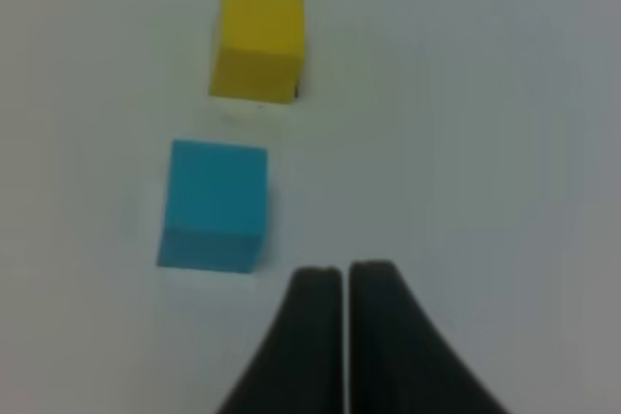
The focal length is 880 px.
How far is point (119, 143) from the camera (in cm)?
40.5
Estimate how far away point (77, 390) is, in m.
0.337
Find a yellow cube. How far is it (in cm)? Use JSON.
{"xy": [261, 23], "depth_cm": 41.2}
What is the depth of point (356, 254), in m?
0.398
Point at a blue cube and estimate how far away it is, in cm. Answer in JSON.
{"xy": [215, 195], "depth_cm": 35.6}
